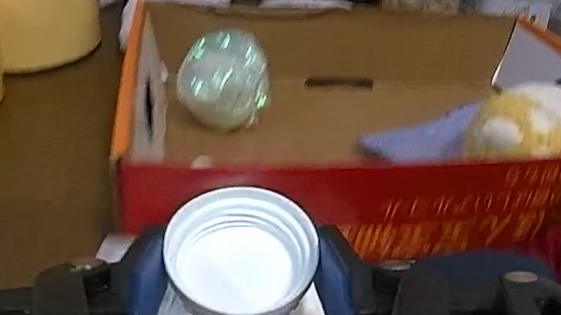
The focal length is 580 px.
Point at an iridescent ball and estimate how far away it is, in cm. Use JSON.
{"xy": [224, 81], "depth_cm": 37.3}
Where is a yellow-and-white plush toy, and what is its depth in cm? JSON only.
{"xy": [526, 122], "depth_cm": 31.4}
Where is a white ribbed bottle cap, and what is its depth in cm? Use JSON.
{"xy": [240, 255], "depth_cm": 13.9}
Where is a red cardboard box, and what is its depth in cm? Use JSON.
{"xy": [438, 206], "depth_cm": 25.9}
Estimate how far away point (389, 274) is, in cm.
10.4
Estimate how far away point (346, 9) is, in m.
0.446
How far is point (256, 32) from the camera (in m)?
0.448
